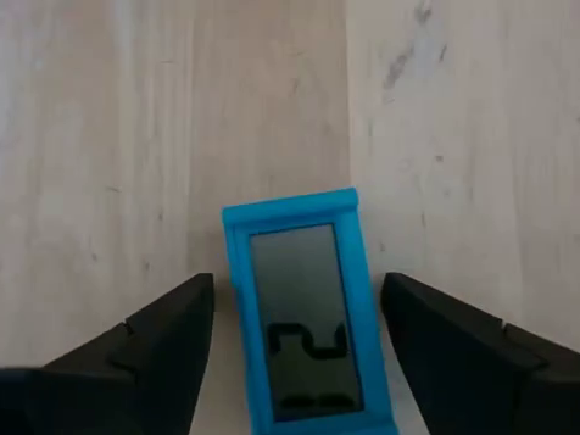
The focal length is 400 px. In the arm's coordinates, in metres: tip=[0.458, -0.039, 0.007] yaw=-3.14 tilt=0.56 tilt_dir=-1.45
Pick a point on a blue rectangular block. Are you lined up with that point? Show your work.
Blue rectangular block: at (304, 310)
Spot straight below the gripper: (298, 287)
Offset right in the image: about 0.001 m
Offset up in the image: about -0.005 m
Image right, in the arm's axes = (cos(yaw), sin(yaw)) = (cos(-3.14), sin(-3.14)) = (-1.000, -0.002)
Image up, in the arm's axes = (-sin(yaw), cos(yaw)) = (0.002, -1.000)
Move = offset right * image right + offset up * image up = 0.001 * (-1.000, -0.002) + (-0.005) * (0.002, -1.000) = (-0.001, 0.005) m
Goal = tip + move = (0.458, -0.039) + (-0.001, 0.005) = (0.457, -0.034) m
Distance to move = sqrt((-0.001)^2 + 0.005^2) = 0.005 m
Lined up (within 0.02 m)? 0.005 < 0.02, so yes
